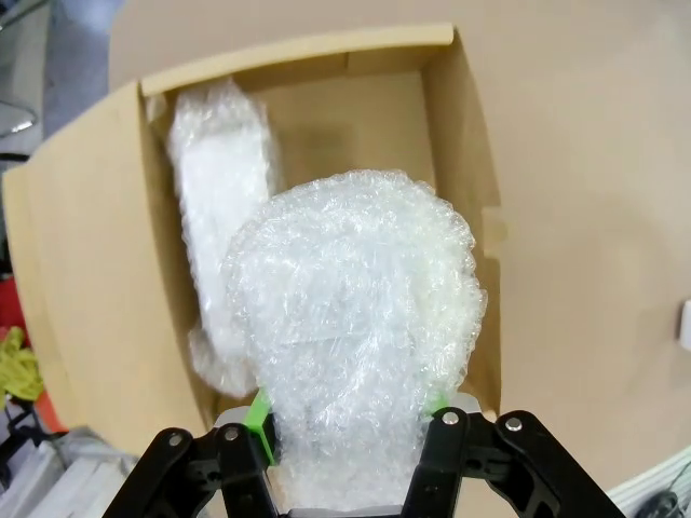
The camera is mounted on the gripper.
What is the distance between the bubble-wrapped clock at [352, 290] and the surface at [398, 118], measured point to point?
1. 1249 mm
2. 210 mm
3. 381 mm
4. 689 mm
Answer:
2.
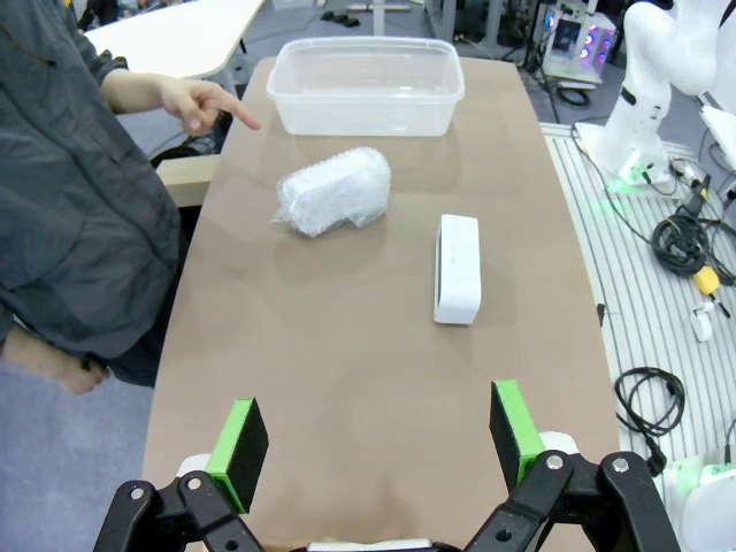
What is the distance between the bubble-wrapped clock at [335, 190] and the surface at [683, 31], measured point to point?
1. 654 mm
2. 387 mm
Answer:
1.
